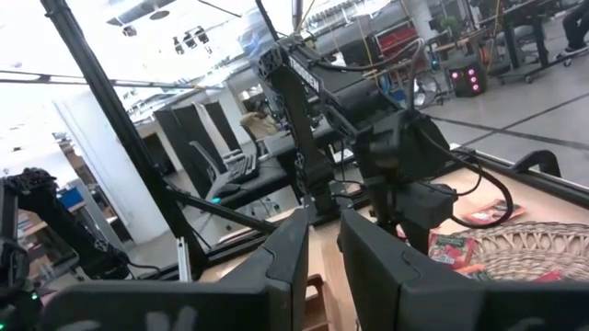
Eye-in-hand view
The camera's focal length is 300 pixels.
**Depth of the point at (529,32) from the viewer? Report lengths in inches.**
Roughly 152.7 inches

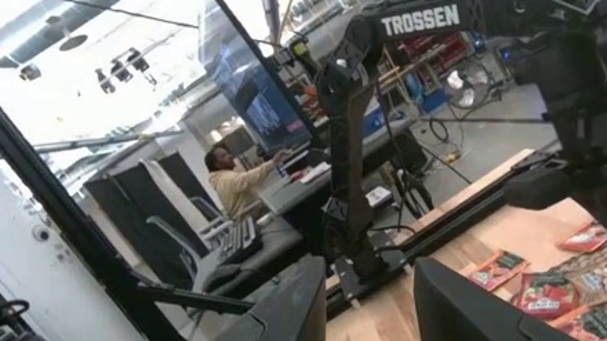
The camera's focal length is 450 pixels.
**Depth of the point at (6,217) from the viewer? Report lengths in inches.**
Roughly 143.6 inches

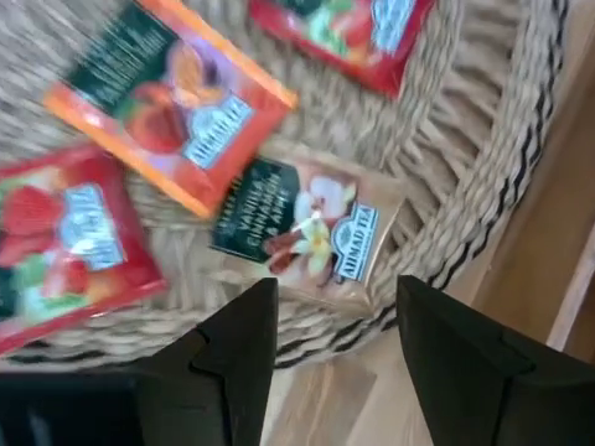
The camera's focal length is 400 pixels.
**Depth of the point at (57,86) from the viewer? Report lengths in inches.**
Roughly 6.0 inches

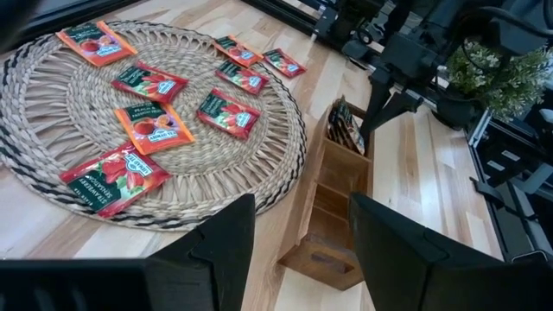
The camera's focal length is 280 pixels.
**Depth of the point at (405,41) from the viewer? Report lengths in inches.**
Roughly 13.0 inches

